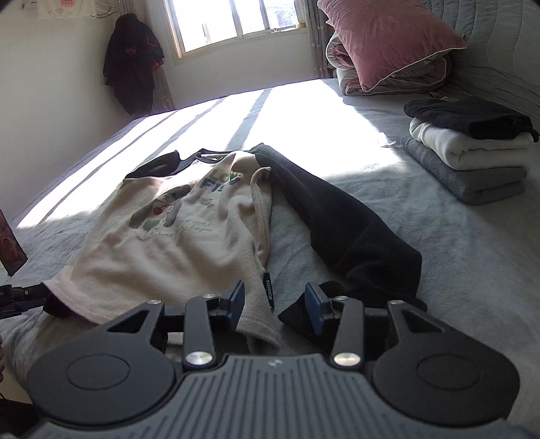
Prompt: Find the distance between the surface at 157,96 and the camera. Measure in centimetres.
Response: 225.4 centimetres

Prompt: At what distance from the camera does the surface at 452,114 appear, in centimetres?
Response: 25.1 centimetres

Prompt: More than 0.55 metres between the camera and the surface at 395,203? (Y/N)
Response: N

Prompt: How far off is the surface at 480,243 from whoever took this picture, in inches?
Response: 7.7 inches

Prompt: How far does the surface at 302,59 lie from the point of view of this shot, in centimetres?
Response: 209.2 centimetres

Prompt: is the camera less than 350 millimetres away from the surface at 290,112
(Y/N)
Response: N

